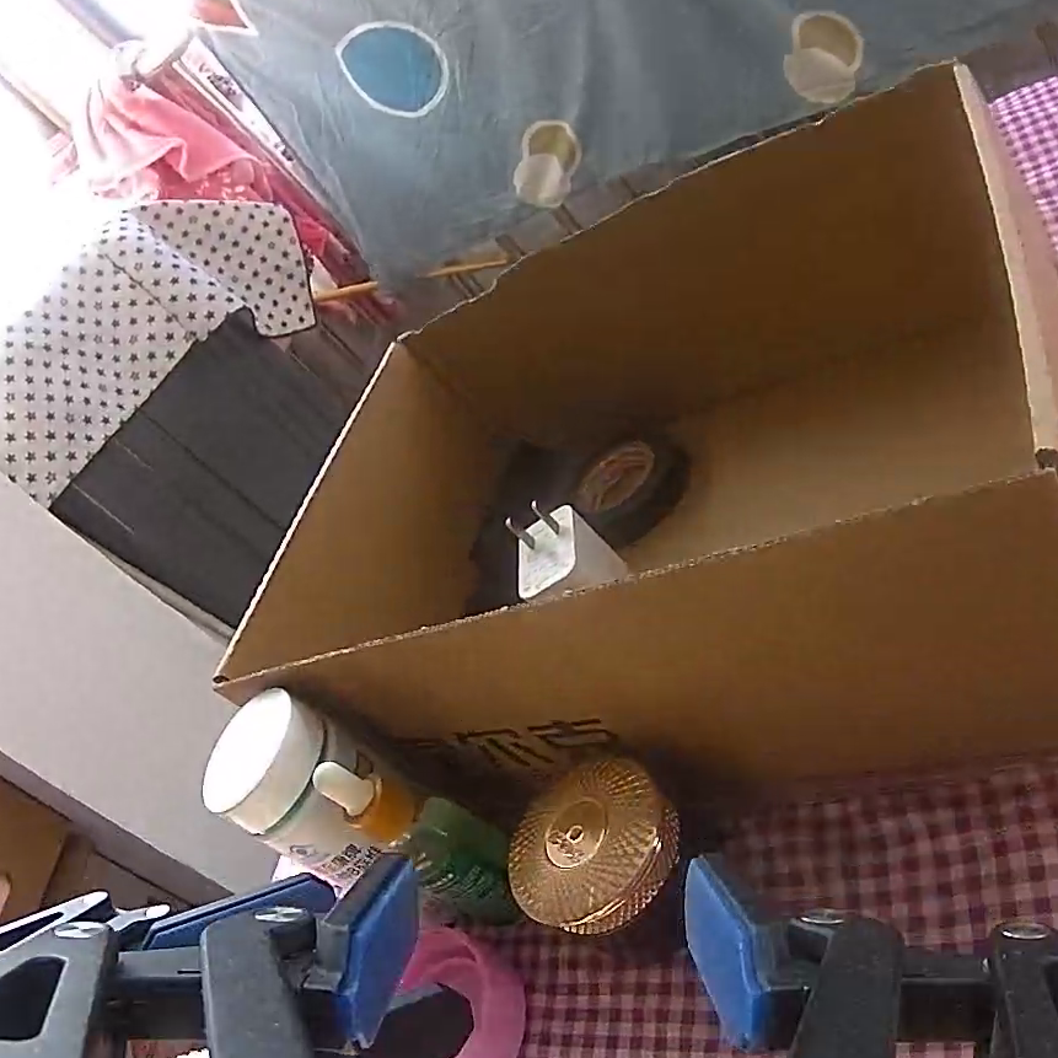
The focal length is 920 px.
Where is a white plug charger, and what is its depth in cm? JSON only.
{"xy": [560, 560], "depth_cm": 33.3}
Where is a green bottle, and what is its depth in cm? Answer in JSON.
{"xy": [463, 849], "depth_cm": 28.8}
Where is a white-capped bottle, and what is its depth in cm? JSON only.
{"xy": [277, 769], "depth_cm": 27.8}
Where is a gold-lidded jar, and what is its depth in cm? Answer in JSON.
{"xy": [590, 843], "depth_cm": 25.7}
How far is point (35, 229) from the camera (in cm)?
150.5
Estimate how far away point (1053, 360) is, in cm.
16.9
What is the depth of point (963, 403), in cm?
30.6
